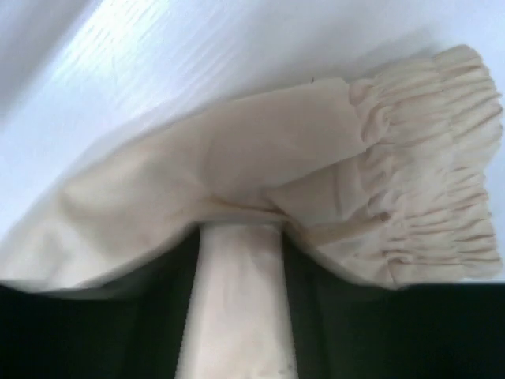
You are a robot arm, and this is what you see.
From the lens, the cloth located at (237, 158) is about 14.1 centimeters away.
Lining my fingers up with the cloth located at (237, 158) takes a sideways move of 0.1 centimeters left.
